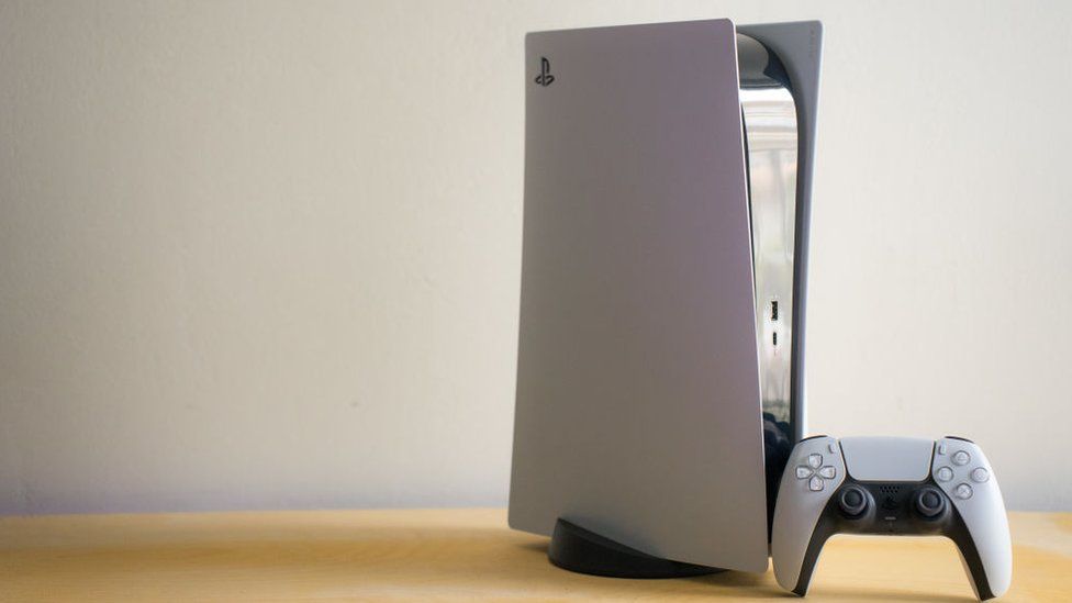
Input: What's the as-the-crow-flies distance from the black circular stand at (x=611, y=556) to the ps5 console at (x=663, y=292)?
Output: 19.5 centimetres
Input: What's the camera's distance to the black circular stand at (x=611, y=556)?
Output: 110.2 centimetres
